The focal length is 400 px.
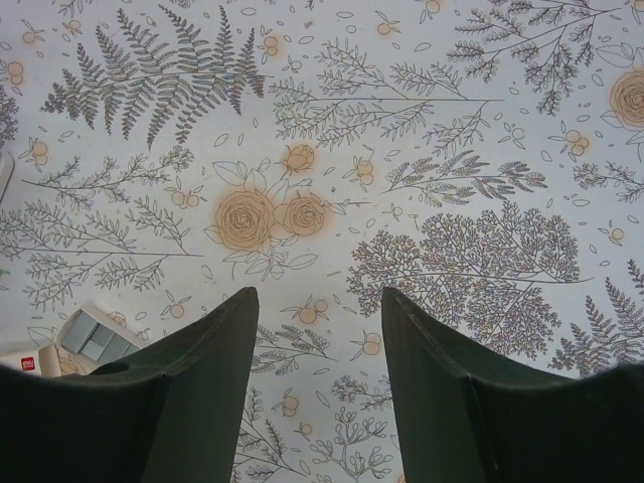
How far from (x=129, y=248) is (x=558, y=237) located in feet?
0.956

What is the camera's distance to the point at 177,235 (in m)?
0.270

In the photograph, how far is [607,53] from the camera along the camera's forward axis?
26.5 cm

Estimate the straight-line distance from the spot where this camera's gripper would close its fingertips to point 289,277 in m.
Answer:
0.120

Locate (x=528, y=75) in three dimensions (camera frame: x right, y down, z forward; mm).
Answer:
(140, -115, 266)

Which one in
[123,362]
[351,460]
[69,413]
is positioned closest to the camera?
[69,413]

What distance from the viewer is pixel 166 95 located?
27.3 cm

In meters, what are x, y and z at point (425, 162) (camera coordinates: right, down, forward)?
(0.069, -0.056, 0.266)

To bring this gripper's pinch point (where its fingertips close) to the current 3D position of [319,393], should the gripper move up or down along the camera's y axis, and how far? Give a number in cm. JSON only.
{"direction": "down", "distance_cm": 8.0}

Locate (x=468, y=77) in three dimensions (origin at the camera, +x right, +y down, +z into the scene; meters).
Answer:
(0.099, -0.114, 0.267)

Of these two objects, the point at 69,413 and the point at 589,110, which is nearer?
the point at 69,413

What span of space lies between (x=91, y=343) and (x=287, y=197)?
0.162 metres

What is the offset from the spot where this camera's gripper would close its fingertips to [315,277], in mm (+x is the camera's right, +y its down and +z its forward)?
(-3, 2, 117)

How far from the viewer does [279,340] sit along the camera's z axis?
0.266m

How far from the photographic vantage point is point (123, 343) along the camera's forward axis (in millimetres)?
261

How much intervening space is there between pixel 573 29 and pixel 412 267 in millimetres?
196

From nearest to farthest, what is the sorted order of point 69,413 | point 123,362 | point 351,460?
point 69,413 → point 123,362 → point 351,460

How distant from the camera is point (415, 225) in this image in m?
0.266

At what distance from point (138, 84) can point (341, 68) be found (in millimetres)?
142

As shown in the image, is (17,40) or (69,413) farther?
(17,40)

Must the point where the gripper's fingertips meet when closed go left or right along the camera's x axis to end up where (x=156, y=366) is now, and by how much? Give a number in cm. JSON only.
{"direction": "left", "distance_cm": 3.0}

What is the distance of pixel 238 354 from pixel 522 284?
0.216 metres

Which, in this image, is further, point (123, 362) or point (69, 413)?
point (123, 362)

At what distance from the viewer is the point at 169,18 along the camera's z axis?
10.78 inches

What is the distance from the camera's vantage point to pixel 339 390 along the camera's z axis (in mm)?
264

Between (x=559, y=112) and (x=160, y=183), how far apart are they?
27.6 cm

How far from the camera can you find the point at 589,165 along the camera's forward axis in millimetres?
263
